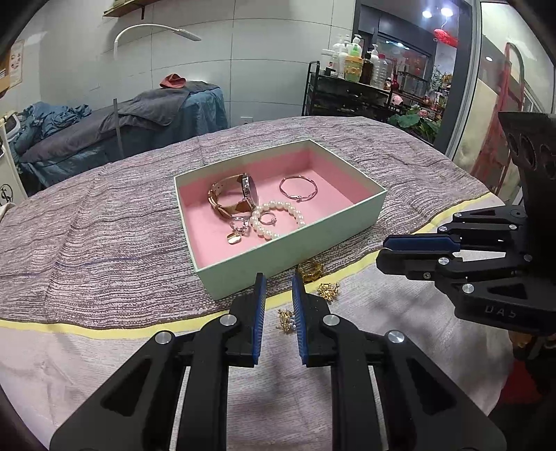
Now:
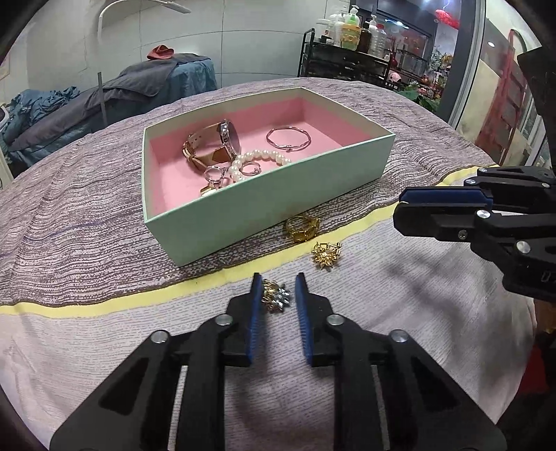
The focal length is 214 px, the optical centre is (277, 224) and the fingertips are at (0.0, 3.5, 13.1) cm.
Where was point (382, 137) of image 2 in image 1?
[375, 196]
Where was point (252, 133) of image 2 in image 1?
[267, 182]
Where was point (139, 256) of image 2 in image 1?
[179, 290]
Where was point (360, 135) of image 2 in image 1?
[359, 188]
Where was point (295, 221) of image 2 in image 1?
[305, 265]
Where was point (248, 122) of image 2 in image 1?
[263, 171]
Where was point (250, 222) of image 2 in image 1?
[271, 268]
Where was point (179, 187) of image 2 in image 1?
[206, 232]
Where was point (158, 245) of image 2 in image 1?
[195, 282]
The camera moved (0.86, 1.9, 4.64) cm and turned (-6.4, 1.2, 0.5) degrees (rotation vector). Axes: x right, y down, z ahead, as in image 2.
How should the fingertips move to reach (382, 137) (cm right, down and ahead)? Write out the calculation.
In image 1: (375, 196)
Lens distortion: too large to triangulate
Depth ~ 14.7 cm
Right of the camera ~ 8.4 cm
Down from the camera ~ -6.9 cm
Offset = (right, down, depth) - fingertips = (8.4, -6.9, 14.7) - (0.0, 3.5, 13.1) = (8.4, -10.4, 1.6) cm
If I closed now, would that point be between the fingertips? no
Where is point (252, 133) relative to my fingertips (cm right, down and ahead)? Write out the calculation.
In image 1: (267, 182)
Lens distortion: too large to triangulate
Depth ~ 24.3 cm
Right of the camera ~ -3.0 cm
Down from the camera ~ -11.0 cm
Offset = (right, down, depth) - fingertips = (-3.0, -11.0, 24.3) - (0.0, 3.5, 13.1) = (-3.0, -14.5, 11.2) cm
If I closed now, would that point be between the fingertips? no
